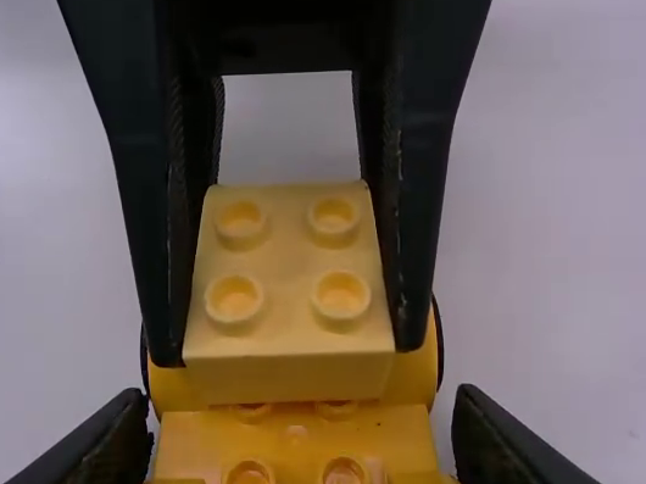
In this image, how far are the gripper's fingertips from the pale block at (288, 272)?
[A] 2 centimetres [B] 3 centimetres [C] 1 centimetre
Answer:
[B] 3 centimetres
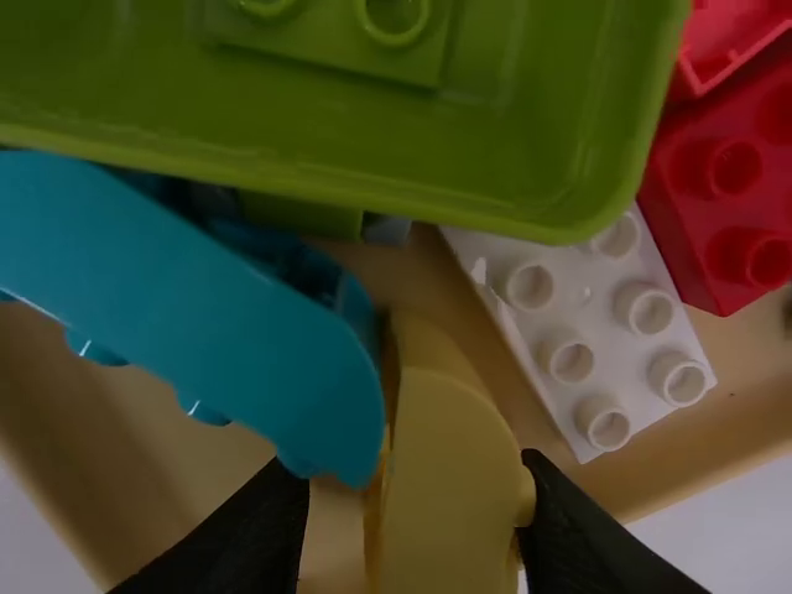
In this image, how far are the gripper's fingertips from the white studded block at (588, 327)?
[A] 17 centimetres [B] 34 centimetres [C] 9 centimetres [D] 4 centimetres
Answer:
[D] 4 centimetres
